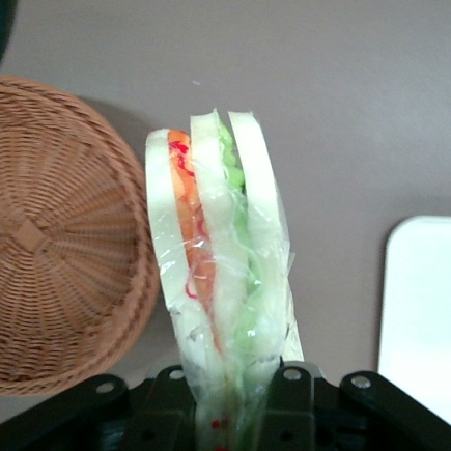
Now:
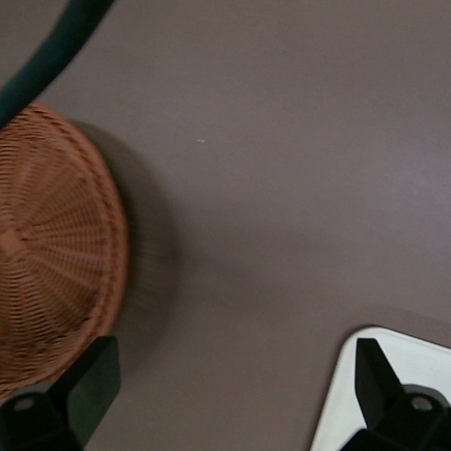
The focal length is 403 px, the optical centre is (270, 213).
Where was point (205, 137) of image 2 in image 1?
[199, 78]
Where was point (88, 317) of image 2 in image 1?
[130, 287]
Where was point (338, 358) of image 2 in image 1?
[382, 257]
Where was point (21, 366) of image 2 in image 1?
[78, 351]
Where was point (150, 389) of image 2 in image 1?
hidden
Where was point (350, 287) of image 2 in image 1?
[378, 187]
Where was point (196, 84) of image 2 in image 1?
[176, 26]
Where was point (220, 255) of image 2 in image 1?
hidden
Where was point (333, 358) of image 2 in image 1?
[377, 258]
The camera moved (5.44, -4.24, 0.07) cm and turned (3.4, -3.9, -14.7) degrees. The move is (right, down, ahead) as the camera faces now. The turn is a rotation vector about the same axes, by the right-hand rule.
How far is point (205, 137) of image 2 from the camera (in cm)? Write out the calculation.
Match in image 1: (199, 78)
Lens distortion: small
Without the rotation = (199, 78) rotated by (-3.4, 3.9, 14.7) degrees = (260, 95)
Shift in x = 260 - 205 = 55 px
Pixels from centre = 260 - 270 = -10 px
Depth = (focal length · move right - pixels from centre · move ahead) / shift = (403 · 5.44 - (-10) · 0.07) / 55 = (2192.32 - (-0.7)) / 55 = 2193.02 / 55 = 39.9 cm
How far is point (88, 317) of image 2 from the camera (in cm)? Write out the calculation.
Match in image 1: (130, 287)
Lens distortion: small
Without the rotation = (130, 287) rotated by (-3.4, 3.9, 14.7) degrees = (142, 276)
Shift in x = 142 - 88 = 54 px
Pixels from centre = 142 - 270 = -128 px
Depth = (focal length · move right - pixels from centre · move ahead) / shift = (403 · 5.44 - (-128) · 0.07) / 54 = (2192.32 - (-8.96)) / 54 = 2201.28 / 54 = 40.8 cm
